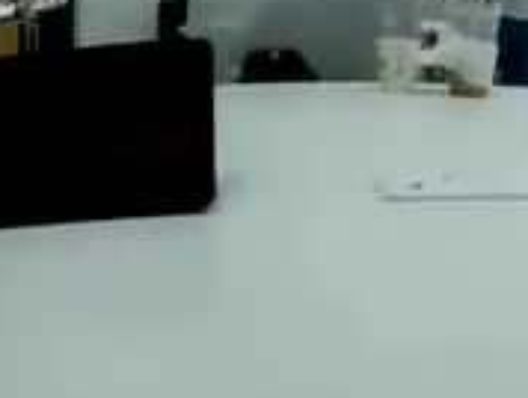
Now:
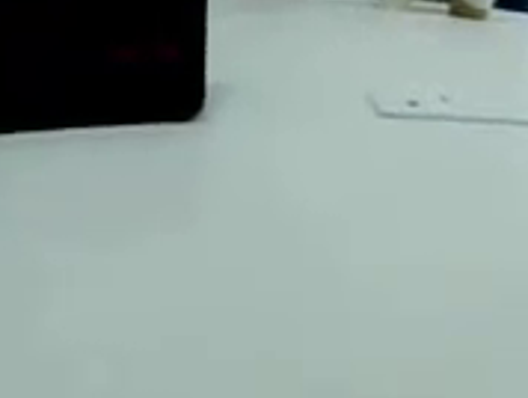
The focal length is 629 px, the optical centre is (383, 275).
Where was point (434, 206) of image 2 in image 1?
[441, 283]
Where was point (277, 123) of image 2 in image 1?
[287, 211]
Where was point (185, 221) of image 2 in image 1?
[202, 307]
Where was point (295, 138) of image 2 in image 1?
[305, 224]
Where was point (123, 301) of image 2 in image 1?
[145, 384]
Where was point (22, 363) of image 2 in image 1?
out of view
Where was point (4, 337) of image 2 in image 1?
out of view
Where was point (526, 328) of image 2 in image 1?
out of view
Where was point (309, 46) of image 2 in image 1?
[317, 133]
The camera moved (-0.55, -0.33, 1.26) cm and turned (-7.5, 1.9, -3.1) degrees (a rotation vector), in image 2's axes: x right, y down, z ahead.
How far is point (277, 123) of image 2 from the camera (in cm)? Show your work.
Same point in image 1: (287, 211)
Lens distortion: too large to triangulate
Depth by eye ~ 42.8 cm
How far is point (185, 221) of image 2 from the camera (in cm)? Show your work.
Same point in image 1: (202, 307)
Lens distortion: too large to triangulate
Depth by eye ~ 30.1 cm
